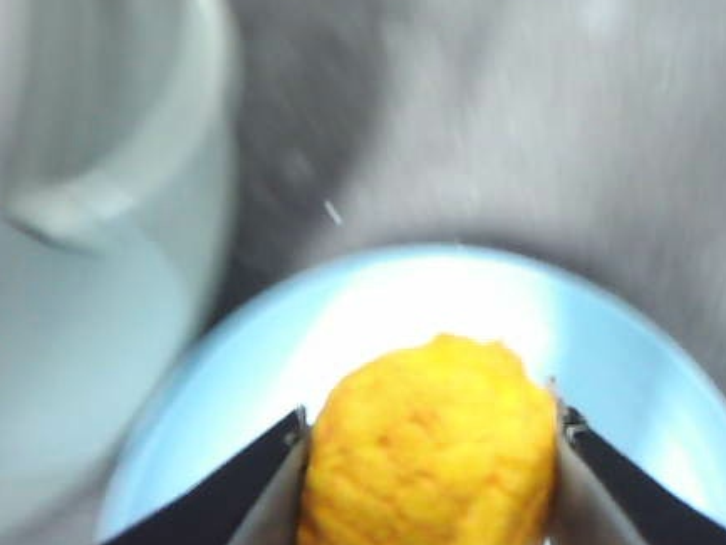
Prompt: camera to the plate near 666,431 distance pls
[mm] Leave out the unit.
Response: 226

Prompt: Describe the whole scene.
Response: A gripper holds a bumpy yellow-orange object over a round, pale blue dish. A blurry, pale grey-green container with a raised rim stands at the left. The surface behind them is grey and out of focus.

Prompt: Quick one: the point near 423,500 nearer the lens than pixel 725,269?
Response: Yes

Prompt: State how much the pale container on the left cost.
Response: The photo doesn't show what the container cost.

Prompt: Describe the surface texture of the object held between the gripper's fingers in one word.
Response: Bumpy

